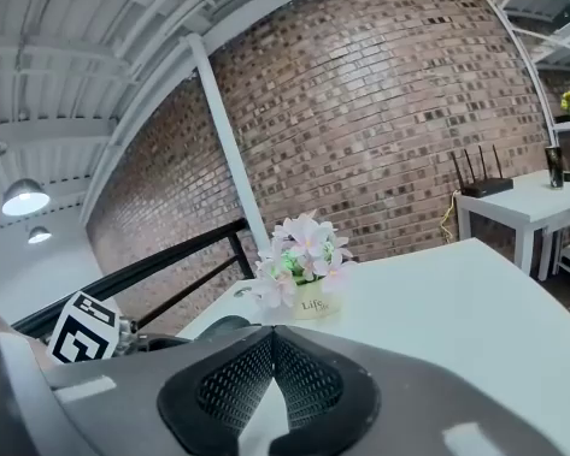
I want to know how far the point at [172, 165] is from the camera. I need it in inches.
About 59.3 inches
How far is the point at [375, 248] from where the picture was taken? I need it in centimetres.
About 107.1 centimetres
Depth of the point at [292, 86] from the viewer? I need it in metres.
About 0.995 metres
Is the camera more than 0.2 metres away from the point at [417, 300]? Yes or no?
Yes
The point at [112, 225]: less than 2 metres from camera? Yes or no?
No
